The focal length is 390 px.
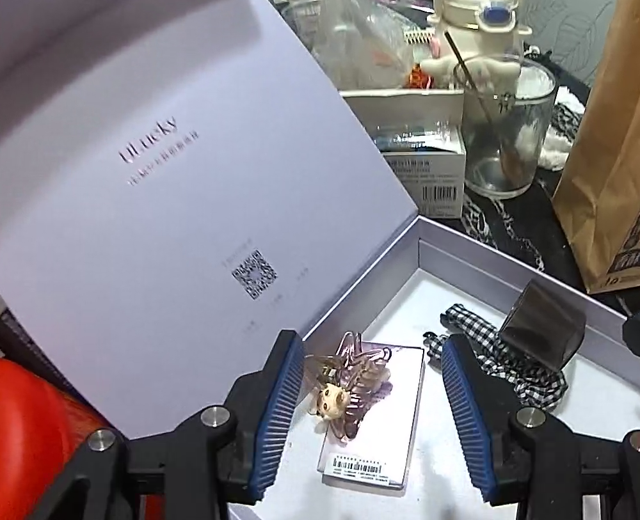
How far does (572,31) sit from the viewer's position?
0.447 meters

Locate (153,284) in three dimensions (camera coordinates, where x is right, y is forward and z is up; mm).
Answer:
(-82, 181, -13)

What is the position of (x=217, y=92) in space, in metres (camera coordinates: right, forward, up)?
(-0.058, 0.194, 0.089)

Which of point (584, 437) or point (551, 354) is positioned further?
point (551, 354)

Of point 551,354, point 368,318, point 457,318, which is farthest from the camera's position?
point 368,318

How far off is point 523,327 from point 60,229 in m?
0.241

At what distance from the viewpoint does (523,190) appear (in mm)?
318

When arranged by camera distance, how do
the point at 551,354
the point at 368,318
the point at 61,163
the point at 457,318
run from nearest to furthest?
the point at 61,163, the point at 551,354, the point at 457,318, the point at 368,318

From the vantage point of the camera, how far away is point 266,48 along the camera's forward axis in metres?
0.206

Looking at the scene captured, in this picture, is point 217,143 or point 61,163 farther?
point 217,143

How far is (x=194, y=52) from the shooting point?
188 millimetres

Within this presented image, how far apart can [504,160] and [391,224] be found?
0.129 metres

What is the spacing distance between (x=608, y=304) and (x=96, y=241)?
0.335m

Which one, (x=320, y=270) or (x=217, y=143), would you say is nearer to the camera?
(x=217, y=143)

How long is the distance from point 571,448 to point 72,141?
0.224m

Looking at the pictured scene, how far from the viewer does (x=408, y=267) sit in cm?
27.7

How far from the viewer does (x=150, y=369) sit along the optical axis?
179 mm

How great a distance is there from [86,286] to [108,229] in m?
0.030

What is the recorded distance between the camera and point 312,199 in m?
0.218

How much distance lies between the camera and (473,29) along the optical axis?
30.0cm

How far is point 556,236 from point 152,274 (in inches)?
11.83

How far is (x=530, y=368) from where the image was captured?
20.3 centimetres

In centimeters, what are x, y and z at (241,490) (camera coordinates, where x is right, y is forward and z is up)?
(-1.7, 6.8, -4.6)
